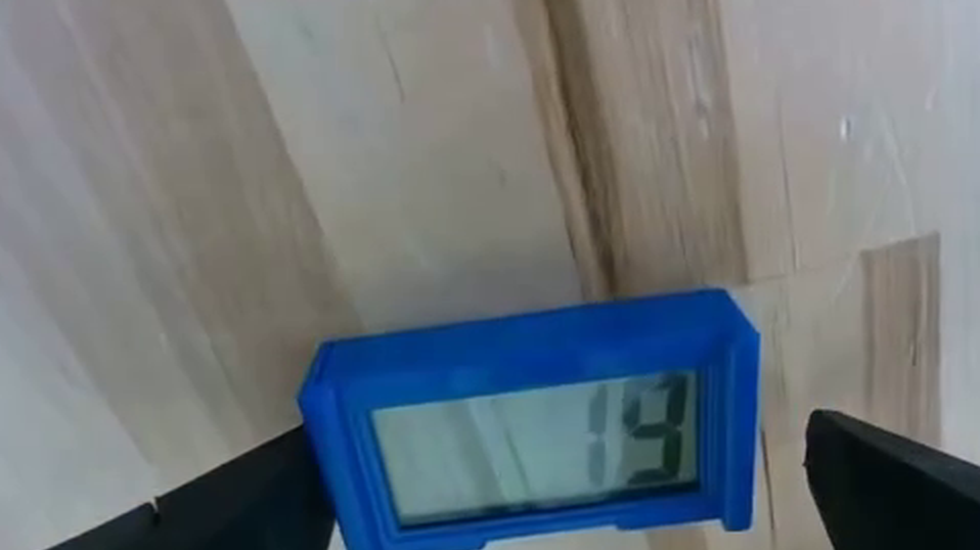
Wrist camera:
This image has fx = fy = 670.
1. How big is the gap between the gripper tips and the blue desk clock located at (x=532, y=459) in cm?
1.1 cm
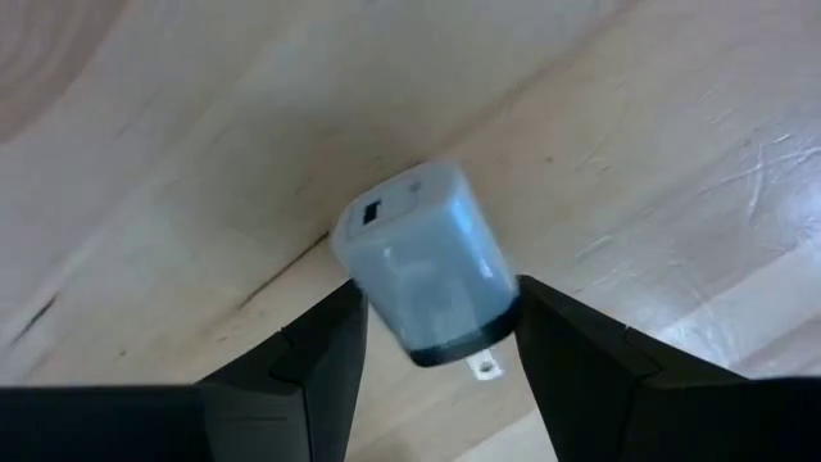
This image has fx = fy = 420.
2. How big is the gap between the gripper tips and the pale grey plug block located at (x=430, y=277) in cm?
2.2 cm
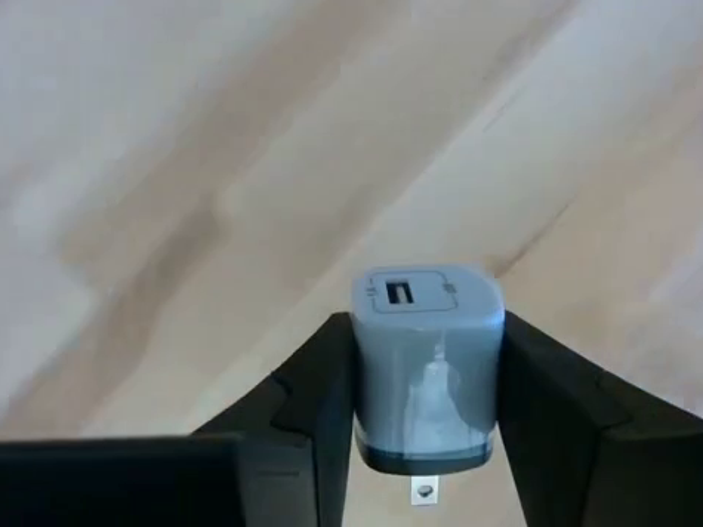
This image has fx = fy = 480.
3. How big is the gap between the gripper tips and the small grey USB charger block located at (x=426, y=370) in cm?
2.0 cm
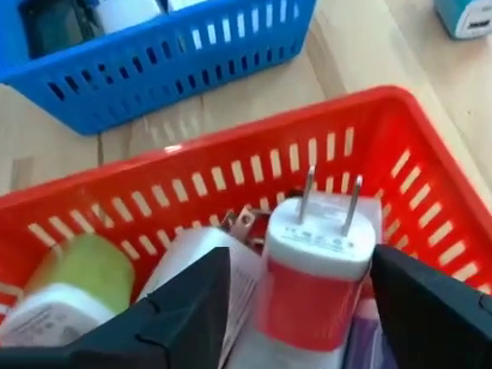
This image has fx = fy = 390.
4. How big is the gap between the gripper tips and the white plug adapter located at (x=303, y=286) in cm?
0.7 cm
